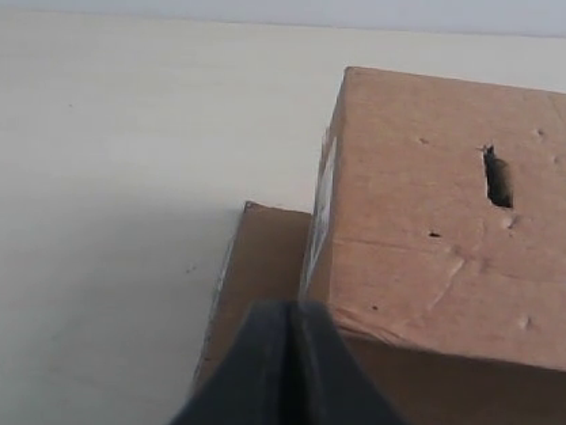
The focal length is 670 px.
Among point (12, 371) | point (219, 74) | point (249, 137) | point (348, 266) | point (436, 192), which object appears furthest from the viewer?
point (219, 74)

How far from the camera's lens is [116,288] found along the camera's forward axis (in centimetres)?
36.3

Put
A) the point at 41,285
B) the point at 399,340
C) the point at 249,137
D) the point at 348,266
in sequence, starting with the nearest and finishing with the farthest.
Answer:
the point at 399,340
the point at 348,266
the point at 41,285
the point at 249,137

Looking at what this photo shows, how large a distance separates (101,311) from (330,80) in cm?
30.8

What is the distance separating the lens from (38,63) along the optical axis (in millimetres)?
554

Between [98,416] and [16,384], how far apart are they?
0.139 feet

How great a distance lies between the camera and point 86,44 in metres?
0.590

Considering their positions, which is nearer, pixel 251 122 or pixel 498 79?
pixel 251 122

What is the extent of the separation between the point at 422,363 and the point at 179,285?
0.187 metres

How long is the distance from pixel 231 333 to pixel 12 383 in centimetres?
10.2

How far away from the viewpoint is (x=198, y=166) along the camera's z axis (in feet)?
1.503

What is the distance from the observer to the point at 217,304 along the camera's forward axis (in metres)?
0.355

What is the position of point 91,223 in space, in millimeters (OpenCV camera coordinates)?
(-115, 6, 404)

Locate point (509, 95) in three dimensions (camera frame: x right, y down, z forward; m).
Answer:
(0.117, -0.061, 0.344)

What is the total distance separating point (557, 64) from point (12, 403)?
555mm

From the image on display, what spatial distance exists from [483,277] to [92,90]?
38.5 centimetres

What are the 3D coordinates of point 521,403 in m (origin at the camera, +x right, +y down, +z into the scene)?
(0.075, 0.060, 0.214)

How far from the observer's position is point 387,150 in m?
0.294

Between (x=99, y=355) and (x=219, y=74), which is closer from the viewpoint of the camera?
(x=99, y=355)

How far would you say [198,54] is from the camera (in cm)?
59.1

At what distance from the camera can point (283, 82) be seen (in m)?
0.563

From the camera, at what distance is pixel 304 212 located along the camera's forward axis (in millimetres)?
427

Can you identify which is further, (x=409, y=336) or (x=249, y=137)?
(x=249, y=137)
